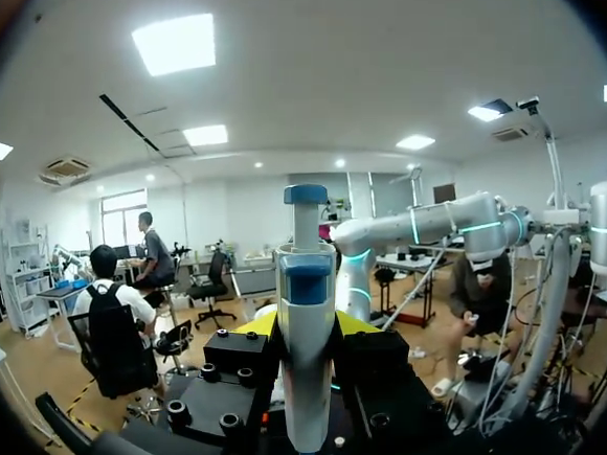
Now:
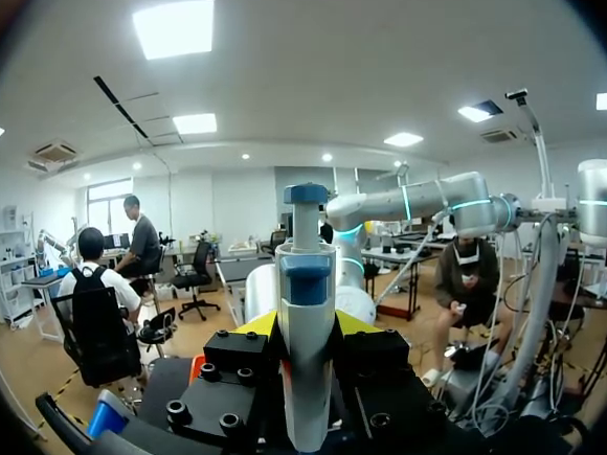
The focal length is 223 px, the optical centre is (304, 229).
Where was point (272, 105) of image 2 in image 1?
[282, 114]
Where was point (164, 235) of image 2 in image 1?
[180, 245]
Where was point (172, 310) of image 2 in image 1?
[188, 322]
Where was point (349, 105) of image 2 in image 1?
[358, 111]
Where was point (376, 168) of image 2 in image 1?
[390, 172]
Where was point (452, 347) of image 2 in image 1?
[465, 355]
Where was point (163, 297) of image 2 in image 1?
[180, 307]
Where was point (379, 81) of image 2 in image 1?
[387, 85]
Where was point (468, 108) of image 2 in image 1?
[478, 108]
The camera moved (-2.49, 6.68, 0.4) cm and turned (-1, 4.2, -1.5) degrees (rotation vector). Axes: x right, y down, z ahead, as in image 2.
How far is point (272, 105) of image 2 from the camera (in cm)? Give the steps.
In image 1: (282, 114)
Lens distortion: too large to triangulate
Depth by eye: about 249.4 cm
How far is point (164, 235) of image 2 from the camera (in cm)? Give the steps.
In image 1: (180, 245)
Lens distortion: too large to triangulate
Depth by eye: about 445.4 cm
